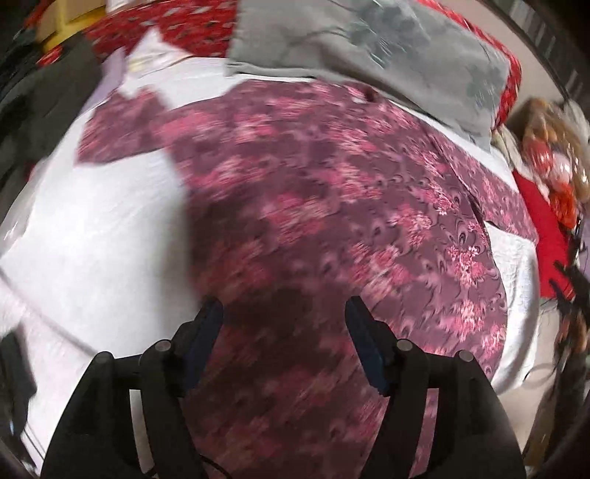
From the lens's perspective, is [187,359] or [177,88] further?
[177,88]

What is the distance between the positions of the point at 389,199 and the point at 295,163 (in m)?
0.116

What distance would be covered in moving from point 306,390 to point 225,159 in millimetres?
238

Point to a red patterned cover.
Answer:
[192, 29]

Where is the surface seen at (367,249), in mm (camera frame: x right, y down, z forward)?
(81, 6, 218)

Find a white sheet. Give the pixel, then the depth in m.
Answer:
[103,228], 0.203 m

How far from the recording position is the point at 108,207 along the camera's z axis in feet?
0.699

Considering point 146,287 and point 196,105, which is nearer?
point 146,287

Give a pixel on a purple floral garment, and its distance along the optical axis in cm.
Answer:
[332,206], 22.7 cm

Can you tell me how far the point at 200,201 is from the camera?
0.215 m

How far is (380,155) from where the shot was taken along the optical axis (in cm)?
26.2

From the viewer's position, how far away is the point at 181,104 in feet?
0.976

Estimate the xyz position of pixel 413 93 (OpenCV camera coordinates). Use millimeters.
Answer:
(272, -322, 355)

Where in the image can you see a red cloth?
(545, 235)

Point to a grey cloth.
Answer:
(368, 51)

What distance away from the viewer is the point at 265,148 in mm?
233

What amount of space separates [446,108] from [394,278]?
460mm

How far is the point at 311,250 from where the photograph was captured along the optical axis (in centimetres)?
21.0

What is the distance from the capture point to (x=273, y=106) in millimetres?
253

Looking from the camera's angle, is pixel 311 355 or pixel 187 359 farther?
pixel 311 355

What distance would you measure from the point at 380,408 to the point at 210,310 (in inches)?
7.51

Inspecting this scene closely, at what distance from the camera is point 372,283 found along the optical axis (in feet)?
0.669
